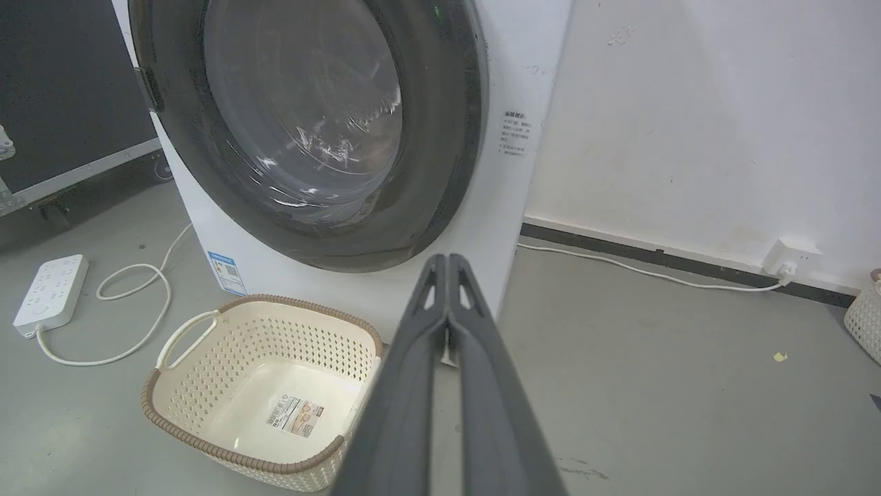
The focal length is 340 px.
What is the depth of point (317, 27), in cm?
39.4
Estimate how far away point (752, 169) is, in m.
0.76
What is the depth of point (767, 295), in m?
0.87
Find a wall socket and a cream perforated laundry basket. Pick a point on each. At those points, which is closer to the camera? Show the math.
Wall socket: pixel (793, 252), depth ≈ 79.8 cm
Cream perforated laundry basket: pixel (258, 397), depth ≈ 58.4 cm
Comparison: 58.4 < 79.8
Answer: cream perforated laundry basket
